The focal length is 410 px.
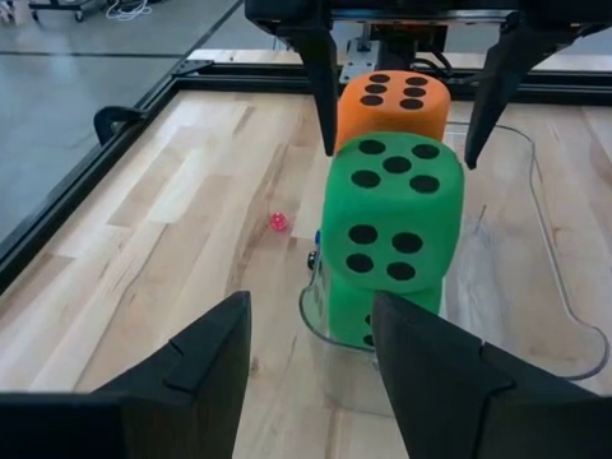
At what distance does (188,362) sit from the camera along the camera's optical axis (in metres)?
0.065

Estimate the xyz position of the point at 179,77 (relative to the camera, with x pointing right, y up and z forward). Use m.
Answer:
(-0.224, 0.268, 0.711)

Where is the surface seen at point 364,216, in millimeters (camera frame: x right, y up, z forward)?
(31, 7, 228)

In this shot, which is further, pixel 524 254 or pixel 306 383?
pixel 524 254

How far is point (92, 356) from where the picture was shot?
344 mm

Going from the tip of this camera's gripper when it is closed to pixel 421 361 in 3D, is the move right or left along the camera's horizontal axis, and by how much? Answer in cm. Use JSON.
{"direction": "right", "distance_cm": 2.0}

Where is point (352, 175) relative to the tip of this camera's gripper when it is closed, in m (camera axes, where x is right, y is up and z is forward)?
(0.024, 0.051, 0.128)

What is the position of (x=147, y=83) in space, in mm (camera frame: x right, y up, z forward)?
(-1176, 1080, 2972)

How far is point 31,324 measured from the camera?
367 millimetres

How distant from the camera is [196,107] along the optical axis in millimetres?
661

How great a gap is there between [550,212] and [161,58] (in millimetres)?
3469

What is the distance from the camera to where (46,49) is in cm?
359.8

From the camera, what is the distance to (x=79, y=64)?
329.4 centimetres

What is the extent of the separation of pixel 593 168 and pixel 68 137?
273.1cm

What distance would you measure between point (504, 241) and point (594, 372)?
0.143 m

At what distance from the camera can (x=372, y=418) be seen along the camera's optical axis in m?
0.305

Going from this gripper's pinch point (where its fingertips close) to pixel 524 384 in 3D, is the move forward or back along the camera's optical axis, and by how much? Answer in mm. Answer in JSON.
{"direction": "back", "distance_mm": 47}

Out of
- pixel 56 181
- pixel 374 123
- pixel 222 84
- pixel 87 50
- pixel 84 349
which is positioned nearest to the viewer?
pixel 374 123

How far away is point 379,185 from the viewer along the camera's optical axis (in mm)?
230

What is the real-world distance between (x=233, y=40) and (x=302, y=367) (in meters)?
3.563

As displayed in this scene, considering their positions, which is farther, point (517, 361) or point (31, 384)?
point (31, 384)

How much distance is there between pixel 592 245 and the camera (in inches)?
16.60

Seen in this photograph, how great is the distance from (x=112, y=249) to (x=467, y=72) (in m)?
0.578

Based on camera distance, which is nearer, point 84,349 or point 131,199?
point 84,349

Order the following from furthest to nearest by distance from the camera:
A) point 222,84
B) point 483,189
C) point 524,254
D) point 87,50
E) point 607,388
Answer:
point 87,50 → point 222,84 → point 483,189 → point 524,254 → point 607,388

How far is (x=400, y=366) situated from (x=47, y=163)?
2.684 m

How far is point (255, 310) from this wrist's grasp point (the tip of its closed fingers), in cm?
27.6
